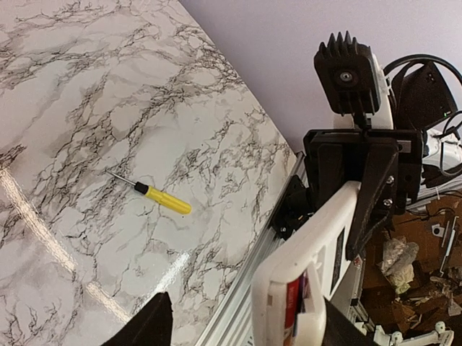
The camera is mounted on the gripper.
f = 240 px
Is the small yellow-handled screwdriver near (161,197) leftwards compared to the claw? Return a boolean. True
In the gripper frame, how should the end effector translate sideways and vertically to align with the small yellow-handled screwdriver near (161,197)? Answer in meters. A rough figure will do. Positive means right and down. (-0.11, 0.09)
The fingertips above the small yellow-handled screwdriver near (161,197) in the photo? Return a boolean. False
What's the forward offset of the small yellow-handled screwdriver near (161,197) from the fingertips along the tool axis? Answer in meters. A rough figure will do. 0.25
